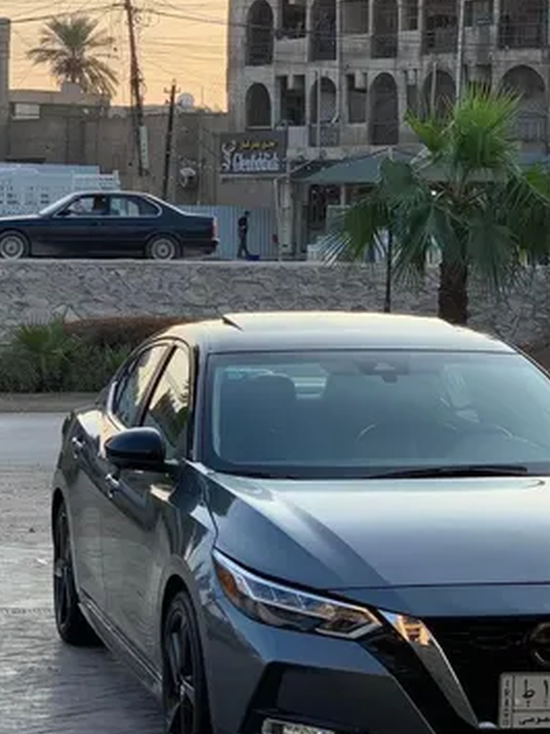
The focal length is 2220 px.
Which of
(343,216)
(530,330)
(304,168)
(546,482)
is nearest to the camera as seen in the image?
(546,482)

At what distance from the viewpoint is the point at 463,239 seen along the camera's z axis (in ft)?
105

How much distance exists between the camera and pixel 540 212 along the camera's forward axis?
32.2 m

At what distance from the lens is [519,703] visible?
6.53 m

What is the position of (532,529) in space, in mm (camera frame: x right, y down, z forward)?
(811, 513, 6967)

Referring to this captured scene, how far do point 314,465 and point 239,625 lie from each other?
1162mm

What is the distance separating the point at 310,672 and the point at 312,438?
5.21 feet

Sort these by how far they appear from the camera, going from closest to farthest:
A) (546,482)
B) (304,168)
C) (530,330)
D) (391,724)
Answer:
(391,724) → (546,482) → (530,330) → (304,168)

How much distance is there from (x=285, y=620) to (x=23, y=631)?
168 inches

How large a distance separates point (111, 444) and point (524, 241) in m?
24.7

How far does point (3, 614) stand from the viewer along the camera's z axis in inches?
443

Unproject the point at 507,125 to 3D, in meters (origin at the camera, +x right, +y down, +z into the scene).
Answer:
(3.41, -3.55, 32.55)

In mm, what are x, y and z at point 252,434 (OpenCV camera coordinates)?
(-83, 245, 8065)

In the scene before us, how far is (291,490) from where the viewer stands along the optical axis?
7.46 m

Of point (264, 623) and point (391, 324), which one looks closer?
point (264, 623)

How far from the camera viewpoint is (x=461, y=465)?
25.9ft

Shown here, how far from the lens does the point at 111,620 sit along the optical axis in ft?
29.3

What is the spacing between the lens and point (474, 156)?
1256 inches

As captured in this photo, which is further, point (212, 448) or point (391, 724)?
point (212, 448)

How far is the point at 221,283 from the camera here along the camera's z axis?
43213 mm

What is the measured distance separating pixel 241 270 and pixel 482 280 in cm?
1159

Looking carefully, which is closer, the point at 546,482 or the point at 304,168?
the point at 546,482

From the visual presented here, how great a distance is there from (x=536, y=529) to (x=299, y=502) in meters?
0.80
